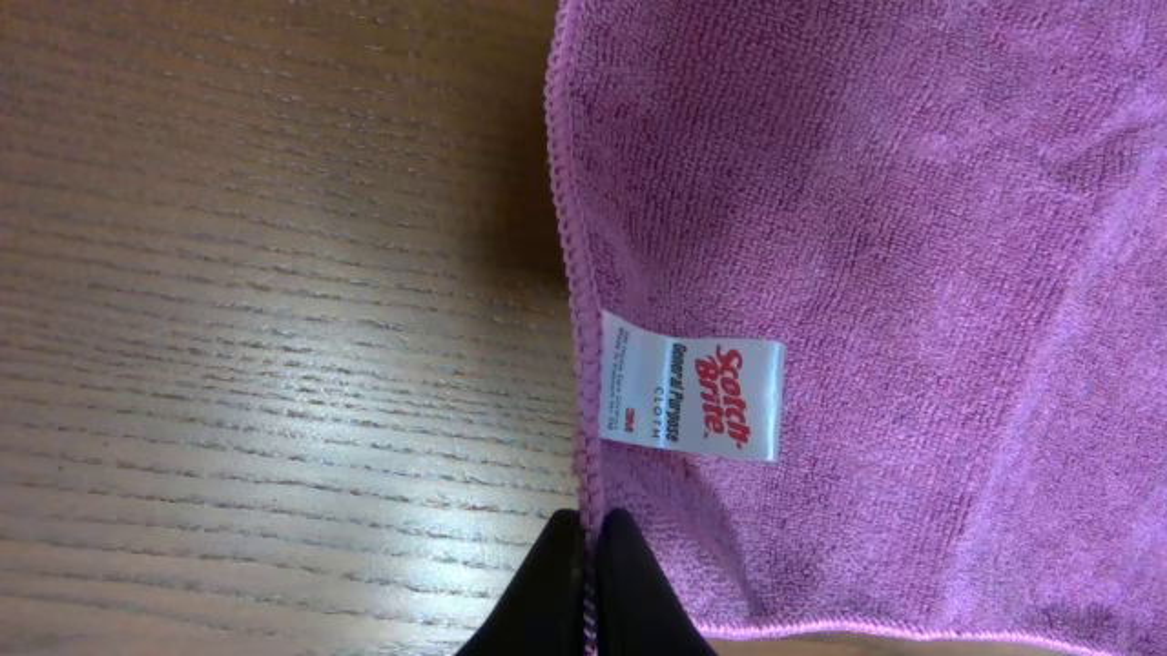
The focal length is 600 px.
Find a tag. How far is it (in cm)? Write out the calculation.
Location: (690, 390)
Opposite edges: (680, 451), (697, 340)
Apparent span = √((697 - 680)² + (451 - 340)²) = 112 px
Actual span ≈ 2.5 cm
Distance from the camera = focal length · actual span / apparent span = 600 · 2.5 / 112 = 13.4 cm
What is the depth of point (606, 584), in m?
0.071
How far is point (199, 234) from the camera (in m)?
0.122
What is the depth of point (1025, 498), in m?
0.157
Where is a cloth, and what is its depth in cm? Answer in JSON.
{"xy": [861, 174], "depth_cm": 13.2}
